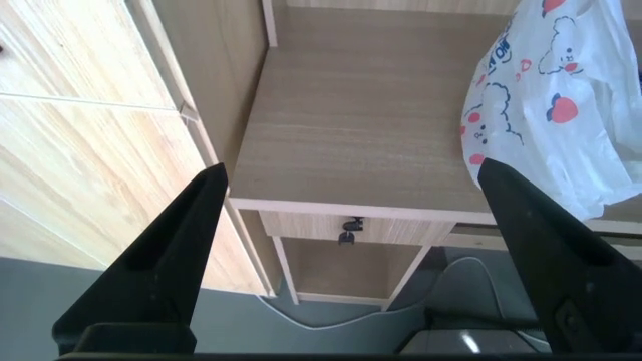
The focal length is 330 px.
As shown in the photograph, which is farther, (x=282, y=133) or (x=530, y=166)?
(x=282, y=133)

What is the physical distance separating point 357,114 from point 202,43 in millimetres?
243

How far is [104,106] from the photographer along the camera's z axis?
37.7cm

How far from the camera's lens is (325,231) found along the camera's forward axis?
0.523m

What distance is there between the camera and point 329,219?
0.486 metres

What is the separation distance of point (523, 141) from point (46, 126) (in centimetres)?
58.4

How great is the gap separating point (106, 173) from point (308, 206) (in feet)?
1.034

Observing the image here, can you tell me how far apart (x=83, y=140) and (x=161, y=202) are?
0.154m

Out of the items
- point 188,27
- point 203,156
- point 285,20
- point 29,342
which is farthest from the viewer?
point 29,342

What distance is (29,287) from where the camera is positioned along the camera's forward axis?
3.636ft

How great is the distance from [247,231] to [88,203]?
28.5cm

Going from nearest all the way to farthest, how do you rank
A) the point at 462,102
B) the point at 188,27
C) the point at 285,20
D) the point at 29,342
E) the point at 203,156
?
the point at 188,27
the point at 203,156
the point at 462,102
the point at 285,20
the point at 29,342

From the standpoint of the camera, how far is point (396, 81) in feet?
1.854

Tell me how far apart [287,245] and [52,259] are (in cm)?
81.5

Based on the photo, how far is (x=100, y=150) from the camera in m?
0.453

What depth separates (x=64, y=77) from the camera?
0.348m

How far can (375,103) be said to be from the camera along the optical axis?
0.534 metres

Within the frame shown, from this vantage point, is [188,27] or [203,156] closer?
[188,27]

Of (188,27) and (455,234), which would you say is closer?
(188,27)

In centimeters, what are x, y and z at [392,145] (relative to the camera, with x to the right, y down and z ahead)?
(10.7, -6.3, 48.4)

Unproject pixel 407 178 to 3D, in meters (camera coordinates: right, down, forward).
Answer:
(0.120, -0.014, 0.452)

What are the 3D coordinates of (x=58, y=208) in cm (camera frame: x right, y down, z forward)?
(-49.9, 3.5, 64.3)

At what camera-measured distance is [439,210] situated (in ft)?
1.394
